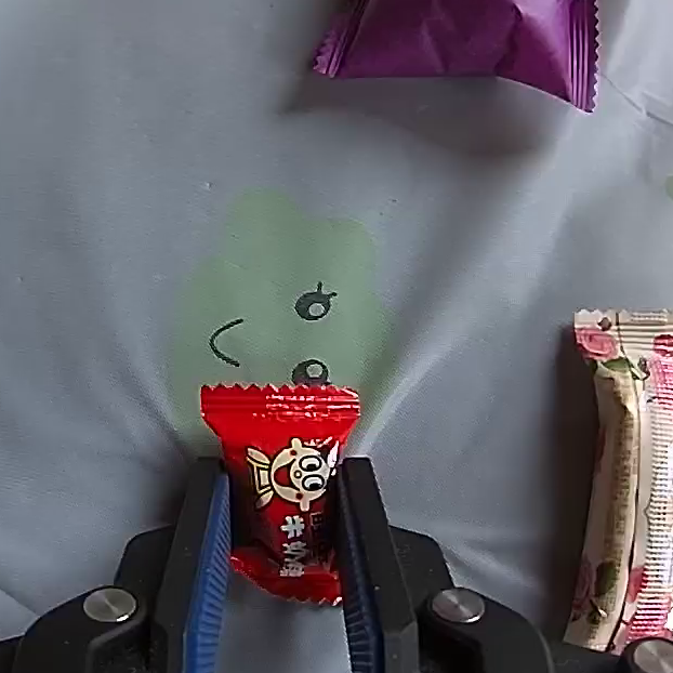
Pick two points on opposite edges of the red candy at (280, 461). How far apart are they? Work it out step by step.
Physical span ≈ 3.8 cm
Edges: (280, 386), (280, 596)
Span in the image = 596 − 386 = 210 px
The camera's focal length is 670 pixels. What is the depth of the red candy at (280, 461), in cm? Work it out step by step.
Depth = focal length × physical span / span in the image = 670 × 3.8 / 210 = 12.1 cm
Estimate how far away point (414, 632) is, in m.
0.072
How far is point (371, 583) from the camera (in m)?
0.082
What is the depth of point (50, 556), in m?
0.121
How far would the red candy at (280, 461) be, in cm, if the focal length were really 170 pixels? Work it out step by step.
Depth = focal length × physical span / span in the image = 170 × 3.8 / 210 = 3.1 cm
